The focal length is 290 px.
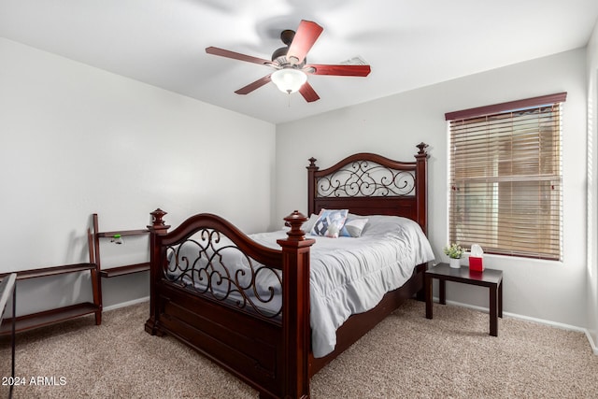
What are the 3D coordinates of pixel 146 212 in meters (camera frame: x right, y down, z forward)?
(-1.76, 0.15, 3.39)

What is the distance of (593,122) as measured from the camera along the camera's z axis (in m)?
2.30

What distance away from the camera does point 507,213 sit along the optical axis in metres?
2.96

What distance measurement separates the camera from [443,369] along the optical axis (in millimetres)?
1983

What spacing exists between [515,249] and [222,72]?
345cm

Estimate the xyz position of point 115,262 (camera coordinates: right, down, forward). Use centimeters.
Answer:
(-197, 67, 316)

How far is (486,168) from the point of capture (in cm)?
308

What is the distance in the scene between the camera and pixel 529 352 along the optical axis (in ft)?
7.25

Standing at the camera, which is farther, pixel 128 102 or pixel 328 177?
pixel 328 177

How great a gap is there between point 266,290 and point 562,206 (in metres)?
2.74

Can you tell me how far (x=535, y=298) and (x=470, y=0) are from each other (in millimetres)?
2645

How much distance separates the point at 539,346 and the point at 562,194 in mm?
1323

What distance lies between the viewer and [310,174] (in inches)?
174

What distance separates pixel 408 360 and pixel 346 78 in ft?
8.89

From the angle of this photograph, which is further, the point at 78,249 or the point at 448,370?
the point at 78,249

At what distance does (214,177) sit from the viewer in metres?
4.09

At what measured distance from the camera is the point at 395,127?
145 inches

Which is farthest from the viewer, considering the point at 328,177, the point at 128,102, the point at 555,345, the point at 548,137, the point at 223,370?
the point at 328,177

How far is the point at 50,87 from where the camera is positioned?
273cm

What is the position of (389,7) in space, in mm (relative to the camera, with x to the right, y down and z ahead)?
(622, -1328, 2033)

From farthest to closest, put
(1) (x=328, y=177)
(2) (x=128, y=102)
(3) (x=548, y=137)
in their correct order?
(1) (x=328, y=177), (2) (x=128, y=102), (3) (x=548, y=137)

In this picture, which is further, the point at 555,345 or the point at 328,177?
the point at 328,177

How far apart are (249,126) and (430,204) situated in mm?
2836
